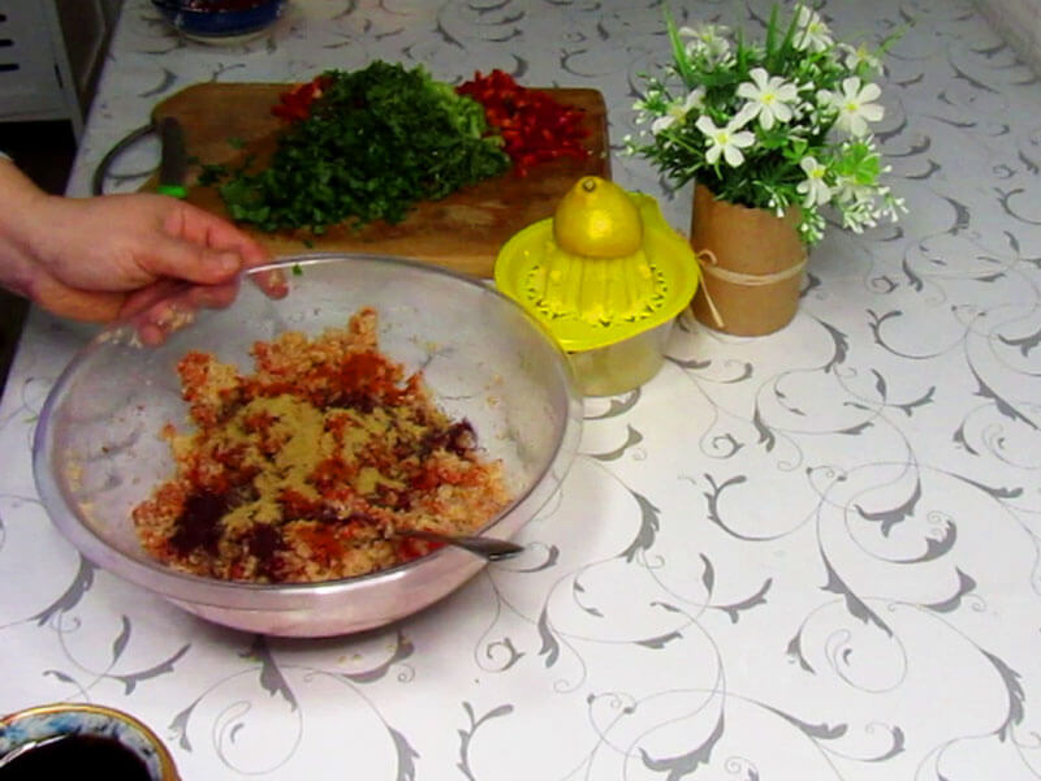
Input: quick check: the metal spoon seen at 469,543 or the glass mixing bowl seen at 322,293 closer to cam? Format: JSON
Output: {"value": "metal spoon"}
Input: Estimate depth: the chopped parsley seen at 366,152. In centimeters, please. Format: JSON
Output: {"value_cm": 116.5}
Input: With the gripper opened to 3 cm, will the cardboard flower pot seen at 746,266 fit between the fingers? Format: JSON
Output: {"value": false}
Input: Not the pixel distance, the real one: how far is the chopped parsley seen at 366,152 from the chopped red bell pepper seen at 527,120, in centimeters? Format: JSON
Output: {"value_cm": 11.8}
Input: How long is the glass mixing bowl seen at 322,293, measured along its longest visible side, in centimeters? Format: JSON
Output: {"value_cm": 29.2}
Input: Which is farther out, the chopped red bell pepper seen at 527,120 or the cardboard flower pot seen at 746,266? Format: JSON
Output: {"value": "chopped red bell pepper"}
